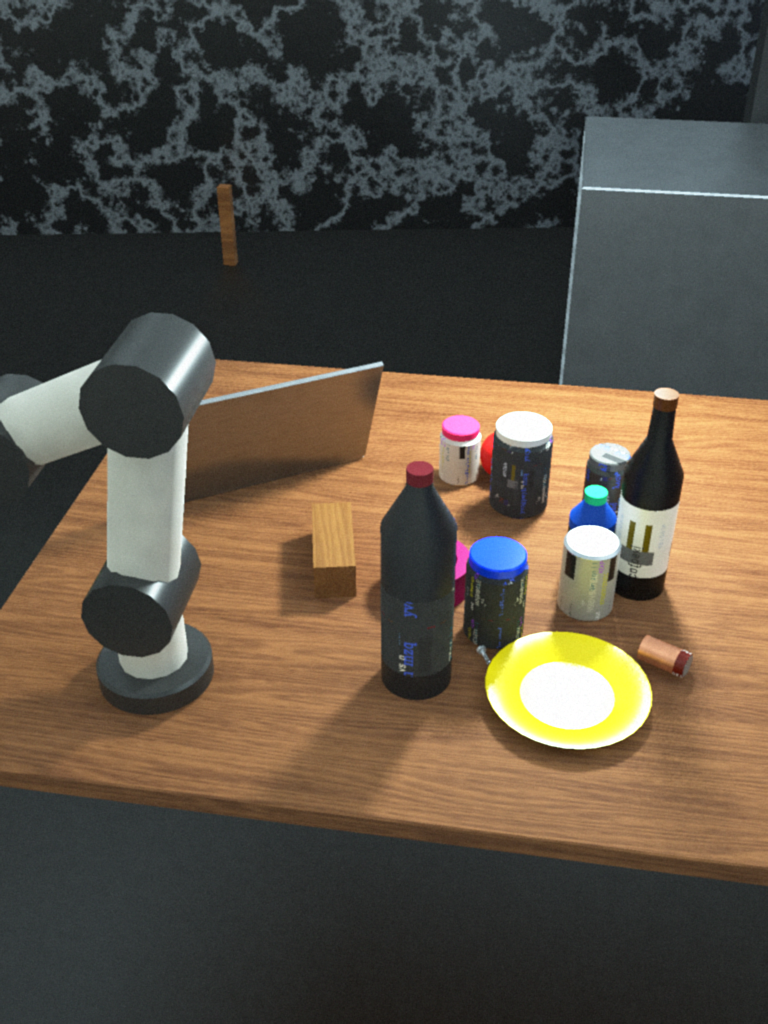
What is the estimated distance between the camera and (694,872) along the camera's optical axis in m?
1.189

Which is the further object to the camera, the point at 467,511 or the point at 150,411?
the point at 467,511

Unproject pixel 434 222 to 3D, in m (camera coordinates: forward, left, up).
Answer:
(4.859, -0.220, 1.260)

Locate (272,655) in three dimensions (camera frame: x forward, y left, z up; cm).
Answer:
(143.6, 14.4, -18.5)

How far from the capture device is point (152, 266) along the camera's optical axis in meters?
4.550

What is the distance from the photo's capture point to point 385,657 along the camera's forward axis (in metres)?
1.359

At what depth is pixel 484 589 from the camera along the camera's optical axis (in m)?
1.386

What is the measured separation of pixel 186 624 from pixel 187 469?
12.04 inches

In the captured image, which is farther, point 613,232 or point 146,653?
point 613,232

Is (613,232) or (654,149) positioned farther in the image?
(654,149)

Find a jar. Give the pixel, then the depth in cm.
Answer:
(521, 465), 161.8 cm

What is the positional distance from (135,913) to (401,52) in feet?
11.629

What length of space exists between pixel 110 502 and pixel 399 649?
1.240 ft

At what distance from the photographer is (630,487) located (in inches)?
56.58

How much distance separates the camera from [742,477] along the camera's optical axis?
1.770 meters

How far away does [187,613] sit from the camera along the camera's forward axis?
4.937 feet

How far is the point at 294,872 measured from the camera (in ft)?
7.054

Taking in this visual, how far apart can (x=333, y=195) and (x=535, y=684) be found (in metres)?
3.759
